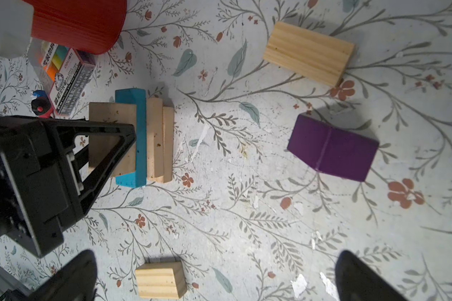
<question>To tow the purple block @ (340, 153) over to the blue block @ (132, 96), which way should the robot drag it, right or left?</question>
<answer>Left.</answer>
<question>Would a gripper nudging the purple block @ (340, 153) straight to the image's closest side edge push it right or left?</question>
<answer>Right.</answer>
<question>Suppose a hand presses on the camera-view left side of the blue block @ (132, 96) and shoves it sideways; will the blue block @ (132, 96) go away from the gripper or toward the gripper?</question>
<answer>Toward the gripper.</answer>
<question>If this image were a map with north pointing down, which of the blue block @ (132, 96) or the purple block @ (340, 153) would lie further north?</question>
<answer>The purple block.</answer>
